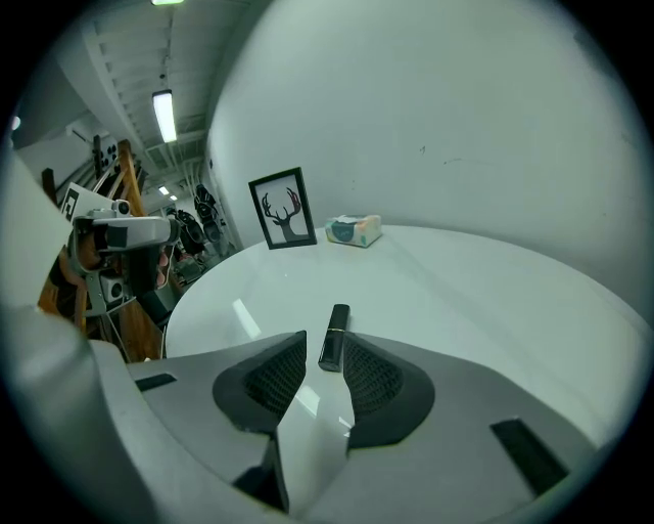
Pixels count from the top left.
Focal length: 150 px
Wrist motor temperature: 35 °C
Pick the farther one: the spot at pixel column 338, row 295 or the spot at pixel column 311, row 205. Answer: spot at pixel column 311, row 205
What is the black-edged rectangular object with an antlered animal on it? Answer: A framed deer picture
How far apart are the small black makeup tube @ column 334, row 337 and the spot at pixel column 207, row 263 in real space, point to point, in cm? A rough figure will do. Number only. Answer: 351
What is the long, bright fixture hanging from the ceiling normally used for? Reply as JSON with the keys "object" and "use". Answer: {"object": "ceiling light", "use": "lighting the room"}
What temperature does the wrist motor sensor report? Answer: The wrist motor sensor reports 35 °C.
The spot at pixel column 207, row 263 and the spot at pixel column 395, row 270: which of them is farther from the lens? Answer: spot at pixel column 207, row 263
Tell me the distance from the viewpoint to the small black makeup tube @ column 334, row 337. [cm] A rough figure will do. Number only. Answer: 15
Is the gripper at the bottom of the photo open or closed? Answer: The gripper is open, with a gap between its two fingers.
